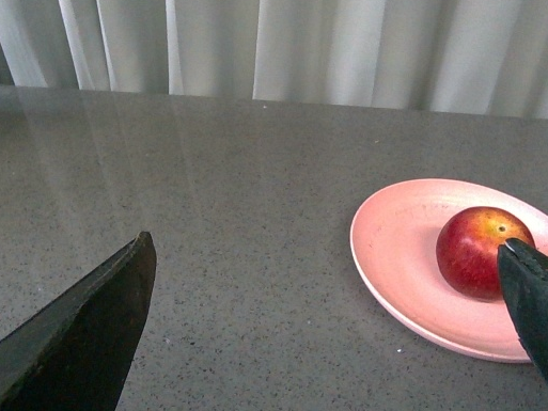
Would the apple at pixel (470, 237) remain out ahead of the end effector after it moves 0.3 m forward?
no
Is the target, the apple at pixel (470, 237), left or right of where the fingers are?
right
left/right distance from the fingertips to the plate at pixel (396, 224)
right 0.116 m
